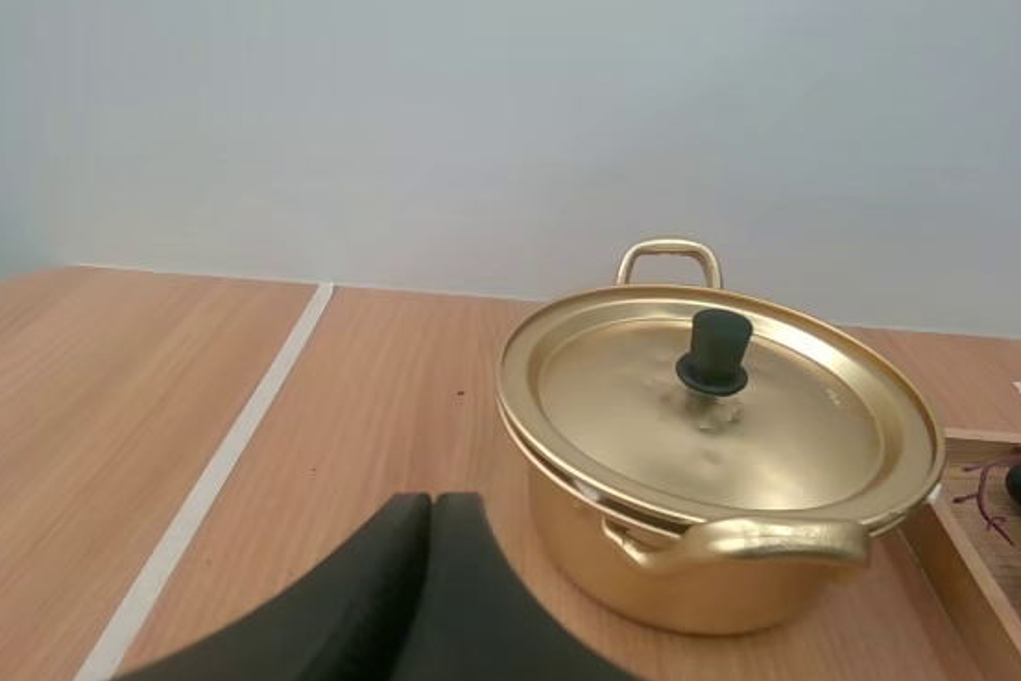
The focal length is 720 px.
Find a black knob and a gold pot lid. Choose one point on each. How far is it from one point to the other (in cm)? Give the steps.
Black knob: at (711, 370), depth ≈ 27.6 cm
Gold pot lid: at (826, 434), depth ≈ 26.8 cm
Offset in the image plane ≈ 4.7 cm
Depth offset = 27.6 - 26.8 = 0.8 cm
Distance = √(offset in the image plane² + depth offset²) = √(4.7² + 0.8²) = 4.8 cm
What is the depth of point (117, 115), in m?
0.450
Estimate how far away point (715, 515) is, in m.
0.217
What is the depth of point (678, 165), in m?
0.448
